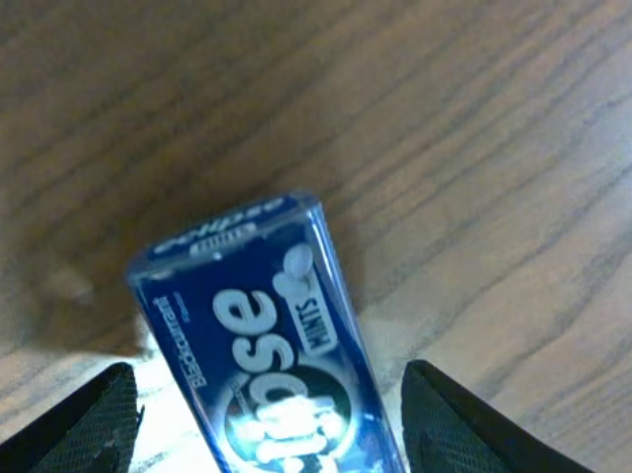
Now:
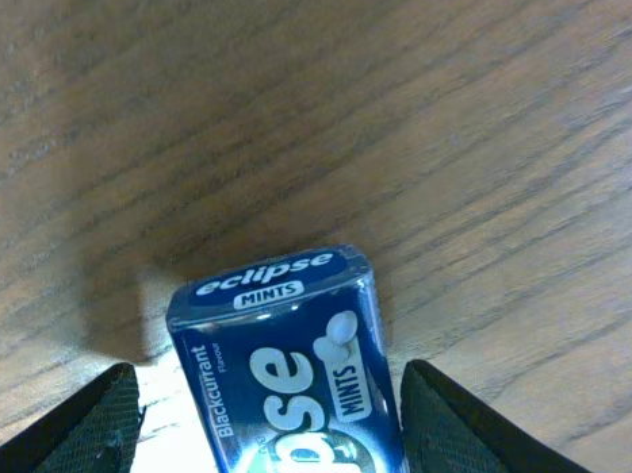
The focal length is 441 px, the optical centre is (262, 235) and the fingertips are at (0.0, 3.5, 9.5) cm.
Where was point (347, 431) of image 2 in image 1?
[316, 365]
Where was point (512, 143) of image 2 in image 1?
[434, 78]
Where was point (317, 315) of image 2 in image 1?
[272, 252]
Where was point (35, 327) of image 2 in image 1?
out of view
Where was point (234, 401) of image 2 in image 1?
[203, 348]
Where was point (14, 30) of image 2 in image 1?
out of view
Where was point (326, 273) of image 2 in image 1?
[277, 212]
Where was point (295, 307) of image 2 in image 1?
[250, 245]
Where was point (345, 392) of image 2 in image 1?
[310, 326]
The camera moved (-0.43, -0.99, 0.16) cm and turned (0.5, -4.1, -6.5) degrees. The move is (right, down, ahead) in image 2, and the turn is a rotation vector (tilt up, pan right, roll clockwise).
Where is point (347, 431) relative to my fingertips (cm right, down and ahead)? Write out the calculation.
Match in image 1: (316, 365)
Lens distortion: small
Without the rotation = (316, 365) rotated by (-0.5, 4.1, 6.5) degrees = (333, 378)
Disparity in y = 378 − 431 = -53 px
Pixels from centre = 378 − 235 = 143 px
Depth = (focal length × move down − pixels from centre × move ahead) / disparity = (441 × (-0.99) − 143 × 0.16) / (-53) = (-436.59 − 22.88) / (-53) = -459.47 / (-53) = 8.7 cm
Right of the camera = (x − centre x) × depth / focal length = (347 − 262) × 8.7 / 441 = 1.7 cm
Down from the camera = (y − centre y) × depth / focal length = (431 − 235) × 8.7 / 441 = 3.9 cm
Offset = (right, down, depth) − fingertips = (1.7, 3.9, 8.7) − (0.0, 3.5, 9.5) = (1.7, 0.4, -0.8) cm
Between the fingers? yes
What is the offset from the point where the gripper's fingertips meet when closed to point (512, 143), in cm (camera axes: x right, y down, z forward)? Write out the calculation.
Match in image 1: (434, 78)
Lens distortion: small
Without the rotation = (434, 78) rotated by (-0.5, 4.1, 6.5) degrees = (488, 100)
Disparity in y = 100 − 143 = -43 px
Pixels from centre = 100 − 235 = -135 px
Depth = (focal length × move down − pixels from centre × move ahead) / disparity = (441 × (-0.99) − (-135) × 0.16) / (-43) = (-436.59 − (-21.6)) / (-43) = -414.99 / (-43) = 9.7 cm
Right of the camera = (x − centre x) × depth / focal length = (512 − 262) × 9.7 / 441 = 5.5 cm
Down from the camera = (y − centre y) × depth / focal length = (143 − 235) × 9.7 / 441 = -2.0 cm
Offset = (right, down, depth) − fingertips = (5.5, -2.0, 9.7) − (0.0, 3.5, 9.5) = (5.5, -5.5, 0.2) cm
Between the fingers? no
